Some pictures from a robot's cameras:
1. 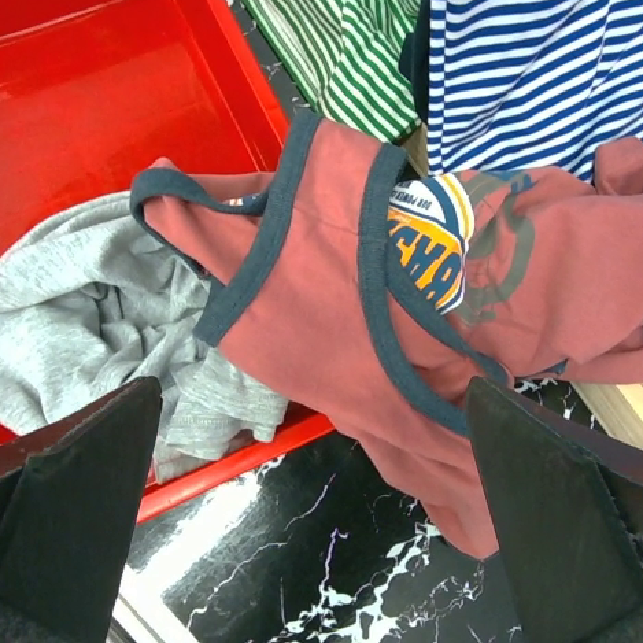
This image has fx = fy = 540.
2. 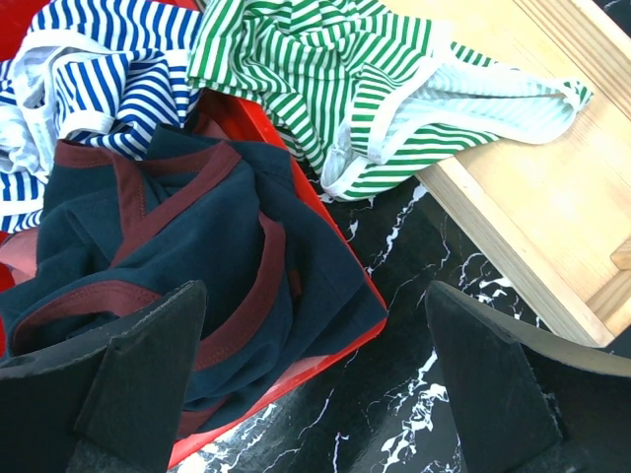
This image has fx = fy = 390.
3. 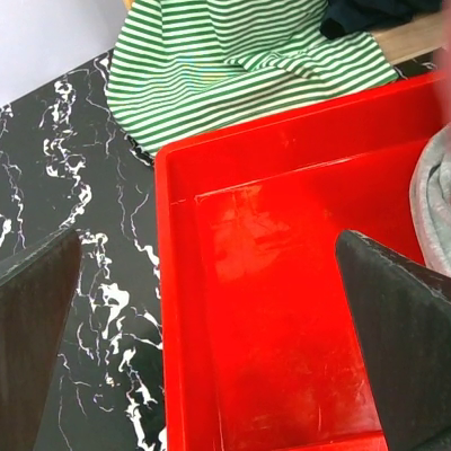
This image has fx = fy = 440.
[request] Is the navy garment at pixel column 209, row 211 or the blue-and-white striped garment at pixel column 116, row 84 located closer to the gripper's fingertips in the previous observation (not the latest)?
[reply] the navy garment
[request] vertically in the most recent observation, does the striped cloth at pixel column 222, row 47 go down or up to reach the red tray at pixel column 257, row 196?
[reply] down
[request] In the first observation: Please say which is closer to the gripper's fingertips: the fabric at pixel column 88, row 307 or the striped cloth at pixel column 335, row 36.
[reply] the fabric
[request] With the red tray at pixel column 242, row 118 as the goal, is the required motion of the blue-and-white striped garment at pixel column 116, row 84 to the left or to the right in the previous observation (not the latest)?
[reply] right
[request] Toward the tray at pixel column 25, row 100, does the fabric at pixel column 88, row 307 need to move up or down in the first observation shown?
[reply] up
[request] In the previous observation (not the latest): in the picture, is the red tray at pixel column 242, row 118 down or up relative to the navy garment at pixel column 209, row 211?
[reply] up
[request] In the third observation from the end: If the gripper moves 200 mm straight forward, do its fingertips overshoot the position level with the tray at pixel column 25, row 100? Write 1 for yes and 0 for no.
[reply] 0
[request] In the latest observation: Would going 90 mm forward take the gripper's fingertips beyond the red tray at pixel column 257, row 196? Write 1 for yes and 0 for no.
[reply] 0
